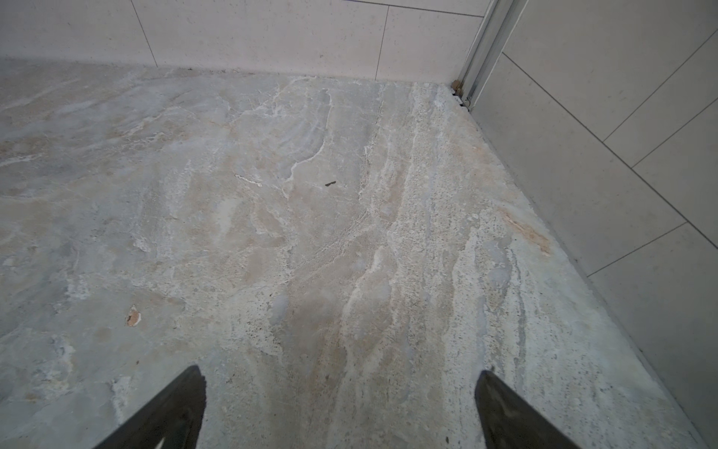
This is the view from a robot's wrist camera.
> Of the point at (530, 201) and the point at (329, 415), which has the smaller depth?
point at (329, 415)
> The point at (592, 81) closer than 490 mm to the lens? Answer yes or no.
yes
> Find the distance between the point at (593, 14) and the point at (329, 415). I need it in mm. No need to be exact.
412
> the depth at the point at (252, 222) in mm? No need to be exact.
201
> Tell me how far into the scene the point at (593, 14) sits, measured from the camera. I need it in mm. No need to be exact.
254
